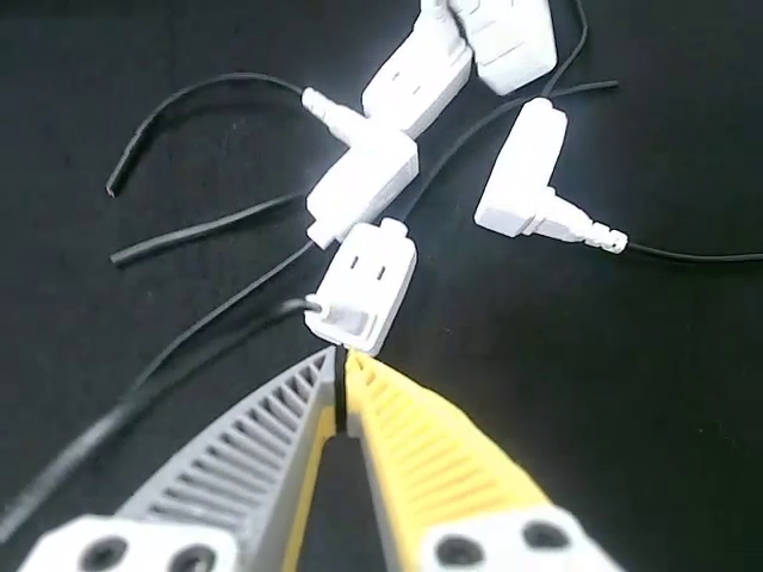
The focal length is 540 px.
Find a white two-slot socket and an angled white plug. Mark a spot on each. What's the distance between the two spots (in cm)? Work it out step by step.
White two-slot socket: at (361, 280), depth ~ 20.9 cm
Angled white plug: at (525, 180), depth ~ 21.0 cm
Offset across the image ~ 7.4 cm
Depth offset = 21.0 - 20.9 = 0.1 cm
Straight-line distance = sqrt(offset across the image**2 + depth offset**2) = sqrt(7.4**2 + 0.1**2) = 7.4 cm
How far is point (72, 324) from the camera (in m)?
0.235
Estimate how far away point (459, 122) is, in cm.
24.9
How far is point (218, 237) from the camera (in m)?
0.242
